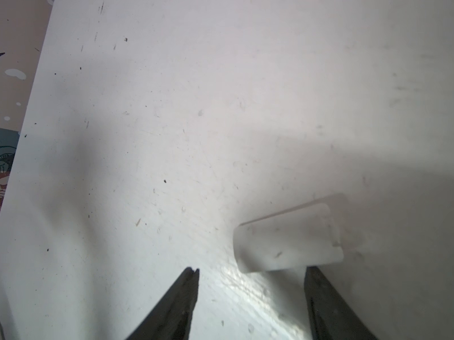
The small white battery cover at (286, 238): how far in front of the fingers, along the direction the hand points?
0.5in.
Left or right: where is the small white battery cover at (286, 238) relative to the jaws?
Right.
